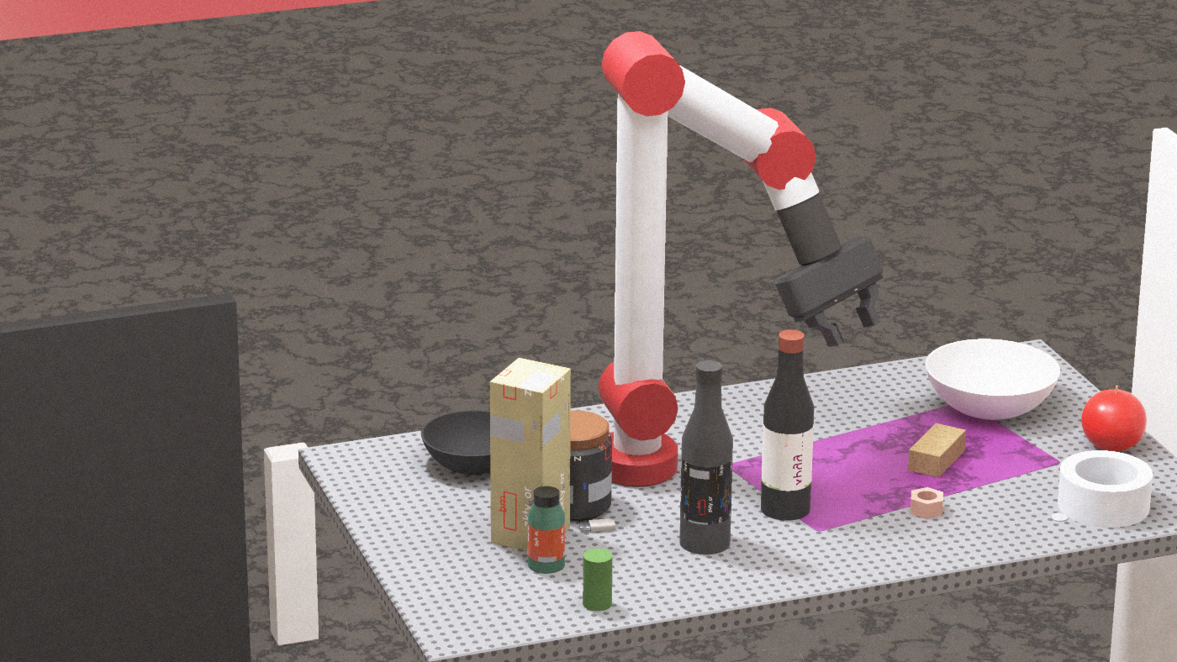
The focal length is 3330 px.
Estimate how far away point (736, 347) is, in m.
6.649
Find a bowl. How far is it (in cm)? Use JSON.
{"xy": [992, 377], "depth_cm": 433.5}
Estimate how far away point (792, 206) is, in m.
4.084
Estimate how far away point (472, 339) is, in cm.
667.4
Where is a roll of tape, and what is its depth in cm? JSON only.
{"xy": [1105, 488], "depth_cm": 397.6}
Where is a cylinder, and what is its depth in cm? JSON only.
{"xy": [597, 580], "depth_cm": 377.7}
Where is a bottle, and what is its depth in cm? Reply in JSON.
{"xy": [706, 468], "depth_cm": 387.2}
